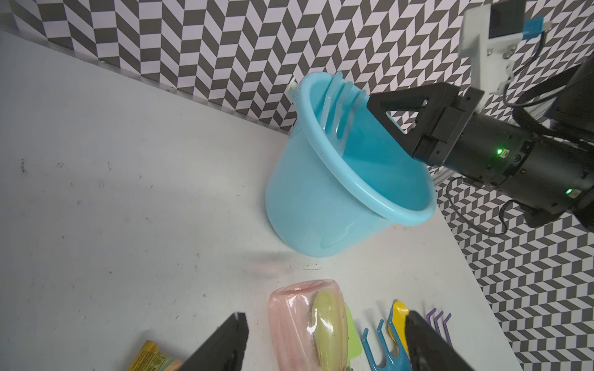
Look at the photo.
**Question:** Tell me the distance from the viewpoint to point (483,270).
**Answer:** Maybe 67.9 cm.

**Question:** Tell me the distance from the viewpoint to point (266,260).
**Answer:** Maybe 29.9 cm.

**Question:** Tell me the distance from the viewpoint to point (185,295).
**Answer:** Maybe 22.8 cm.

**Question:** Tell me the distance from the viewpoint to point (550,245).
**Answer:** Maybe 56.0 cm.

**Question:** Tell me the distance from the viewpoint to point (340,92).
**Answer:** Maybe 30.2 cm.

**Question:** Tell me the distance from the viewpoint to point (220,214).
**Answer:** Maybe 29.7 cm.

